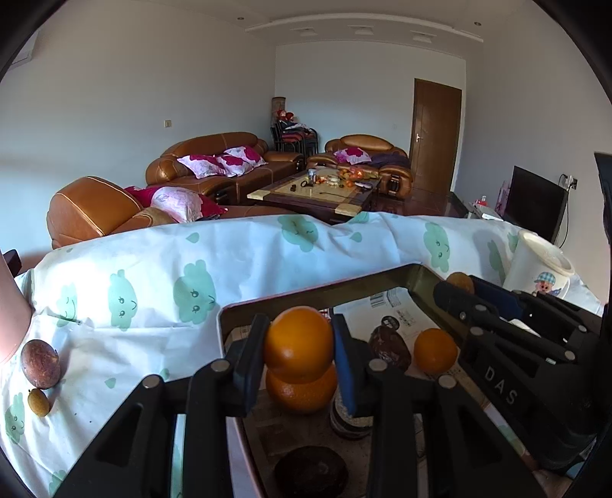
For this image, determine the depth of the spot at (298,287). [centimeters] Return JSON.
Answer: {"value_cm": 22.8}
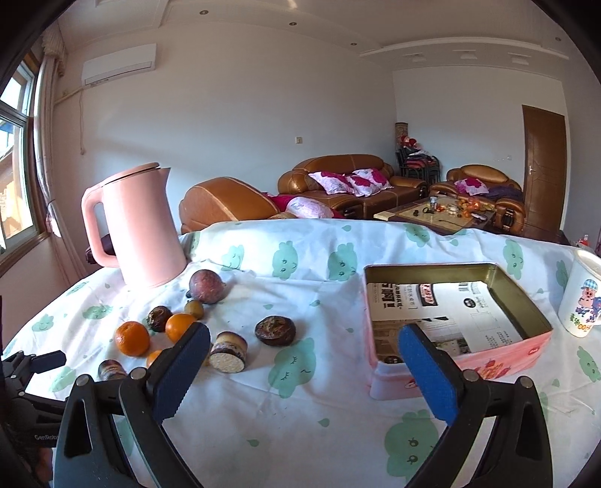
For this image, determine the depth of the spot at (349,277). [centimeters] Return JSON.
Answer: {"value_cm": 31.6}
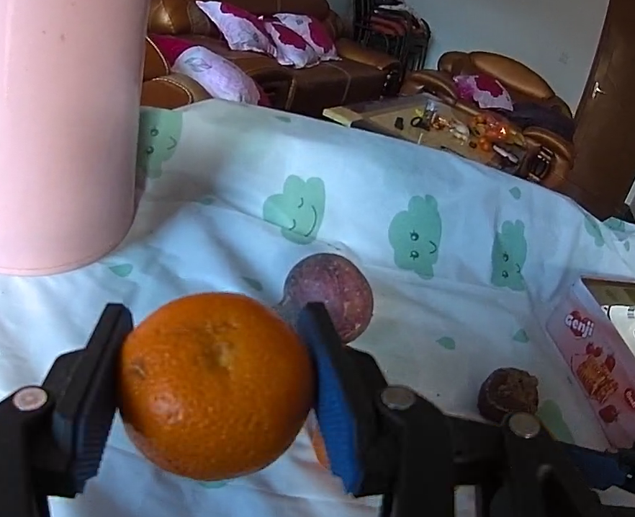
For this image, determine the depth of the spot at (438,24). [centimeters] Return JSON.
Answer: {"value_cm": 394.5}
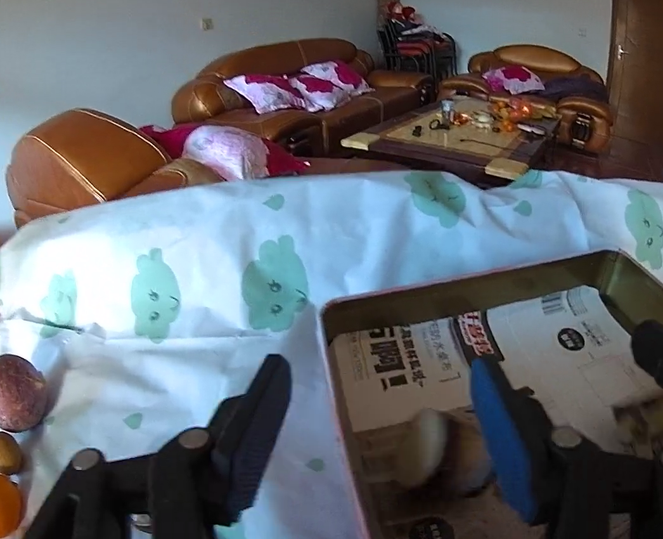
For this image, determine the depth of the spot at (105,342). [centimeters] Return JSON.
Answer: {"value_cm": 24.4}
